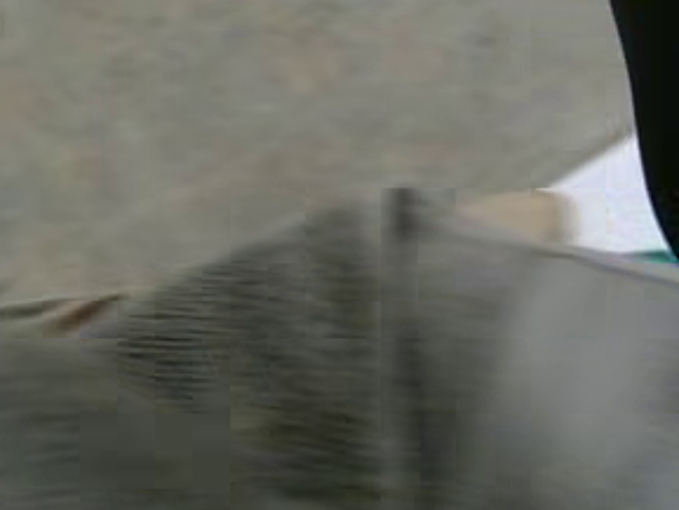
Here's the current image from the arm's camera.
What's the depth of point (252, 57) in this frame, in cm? 54.7 cm.
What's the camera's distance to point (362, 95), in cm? 56.5 cm.
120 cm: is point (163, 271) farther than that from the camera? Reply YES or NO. NO.
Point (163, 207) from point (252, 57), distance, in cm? 10.9 cm.
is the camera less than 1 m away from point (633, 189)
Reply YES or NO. YES.
